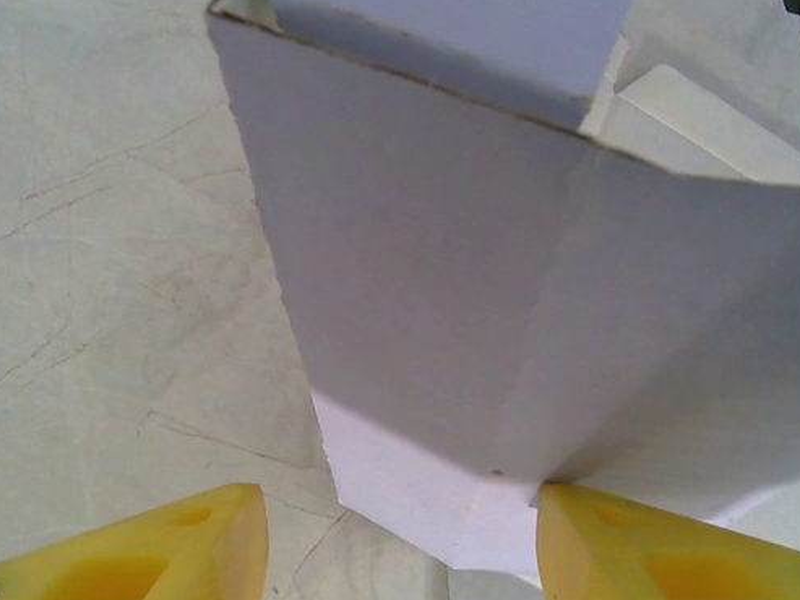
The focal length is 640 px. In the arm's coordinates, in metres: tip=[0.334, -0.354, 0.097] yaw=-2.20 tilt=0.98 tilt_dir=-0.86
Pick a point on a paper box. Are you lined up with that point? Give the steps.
Paper box: at (528, 305)
Where the gripper would land, going straight down: (305, 560)
Error right in the image: about -0.004 m
Error up in the image: about 0.012 m
Image right, in the arm's axes = (cos(yaw), sin(yaw)) = (cos(-2.20), sin(-2.20)) = (-0.589, -0.808)
Image up, in the arm's axes = (-sin(yaw), cos(yaw)) = (0.808, -0.589)
Move = error right * image right + error up * image up = -0.004 * (-0.589, -0.808) + 0.012 * (0.808, -0.589) = (0.012, -0.004) m
Goal = tip + move = (0.334, -0.354) + (0.012, -0.004) = (0.346, -0.358) m
Distance to move = sqrt(0.012^2 + (-0.004)^2) = 0.013 m
Lined up (within 0.02 m)? 0.013 < 0.02, so yes
